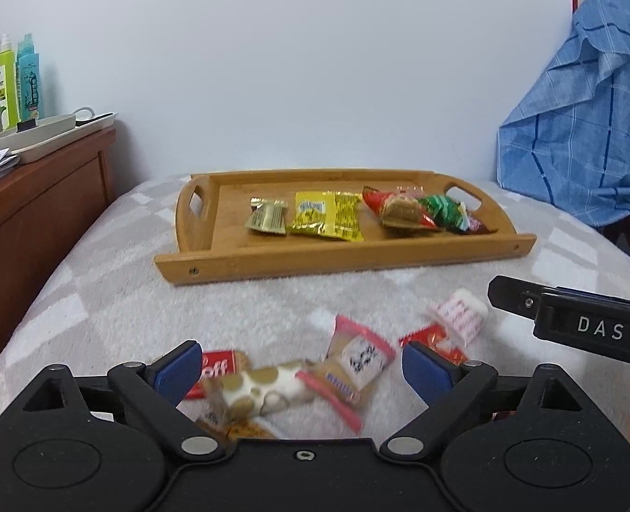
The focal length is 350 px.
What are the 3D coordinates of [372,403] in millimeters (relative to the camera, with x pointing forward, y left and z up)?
(190, -34, -85)

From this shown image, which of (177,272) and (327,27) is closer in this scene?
(177,272)

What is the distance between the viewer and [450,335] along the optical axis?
229 mm

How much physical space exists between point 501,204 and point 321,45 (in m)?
0.427

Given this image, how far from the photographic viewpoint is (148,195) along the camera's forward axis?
0.504 meters

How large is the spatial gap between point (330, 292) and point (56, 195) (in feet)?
1.223

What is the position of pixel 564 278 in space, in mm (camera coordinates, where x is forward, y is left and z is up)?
(314, -274, -23)

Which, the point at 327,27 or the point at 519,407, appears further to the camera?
the point at 327,27

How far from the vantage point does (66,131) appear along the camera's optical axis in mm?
384

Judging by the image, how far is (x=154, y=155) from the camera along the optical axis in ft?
2.047

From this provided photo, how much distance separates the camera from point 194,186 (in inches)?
15.32

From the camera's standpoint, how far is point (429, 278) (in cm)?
30.4

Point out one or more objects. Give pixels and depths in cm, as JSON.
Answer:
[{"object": "gold packet", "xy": [266, 216], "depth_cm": 35.6}, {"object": "wooden tray", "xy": [339, 257], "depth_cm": 29.4}, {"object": "green packet", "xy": [443, 212], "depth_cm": 35.3}, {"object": "pink-edged packet", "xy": [351, 372], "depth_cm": 18.0}, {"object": "brown wooden cabinet", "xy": [10, 226], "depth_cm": 26.7}, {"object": "grey-and-white checked blanket", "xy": [118, 287], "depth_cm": 28.3}]

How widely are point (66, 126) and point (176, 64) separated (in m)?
0.255

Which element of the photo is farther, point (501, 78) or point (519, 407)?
point (501, 78)

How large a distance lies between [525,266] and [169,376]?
355 mm

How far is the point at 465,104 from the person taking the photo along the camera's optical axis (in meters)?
0.655

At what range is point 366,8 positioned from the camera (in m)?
0.540
